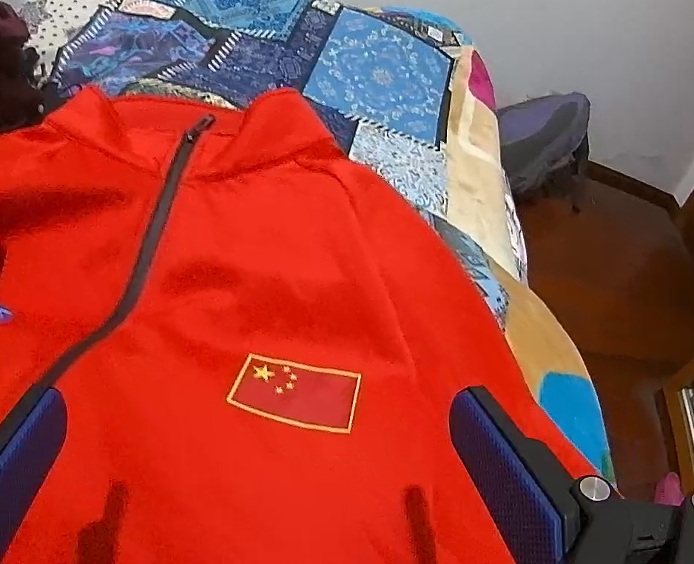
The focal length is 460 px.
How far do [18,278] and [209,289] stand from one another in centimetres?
12.2

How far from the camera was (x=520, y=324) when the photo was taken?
0.295 meters

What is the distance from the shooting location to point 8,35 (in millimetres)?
237

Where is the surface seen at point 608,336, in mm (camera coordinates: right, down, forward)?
(730, 152, 1097)

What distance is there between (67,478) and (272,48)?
0.553 meters

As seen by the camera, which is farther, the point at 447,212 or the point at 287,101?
the point at 447,212

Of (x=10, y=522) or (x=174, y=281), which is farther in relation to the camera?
(x=174, y=281)

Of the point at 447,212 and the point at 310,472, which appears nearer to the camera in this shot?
the point at 310,472

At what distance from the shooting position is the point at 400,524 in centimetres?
15.8

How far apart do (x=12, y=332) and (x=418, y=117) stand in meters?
0.541

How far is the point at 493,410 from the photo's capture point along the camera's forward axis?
10.3cm

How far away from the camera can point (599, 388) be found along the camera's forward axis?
0.976 metres

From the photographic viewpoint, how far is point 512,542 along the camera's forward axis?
80 millimetres

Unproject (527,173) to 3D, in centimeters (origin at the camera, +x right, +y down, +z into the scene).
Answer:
(55.3, -31.2, 126.5)

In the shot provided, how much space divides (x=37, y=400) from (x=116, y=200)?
20.9 centimetres

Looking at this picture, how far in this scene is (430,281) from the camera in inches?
10.14

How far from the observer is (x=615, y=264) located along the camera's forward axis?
1.320m

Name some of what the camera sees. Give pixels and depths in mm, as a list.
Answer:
- red jacket (240, 307): 228 mm
- quilted bed (343, 70): 569 mm
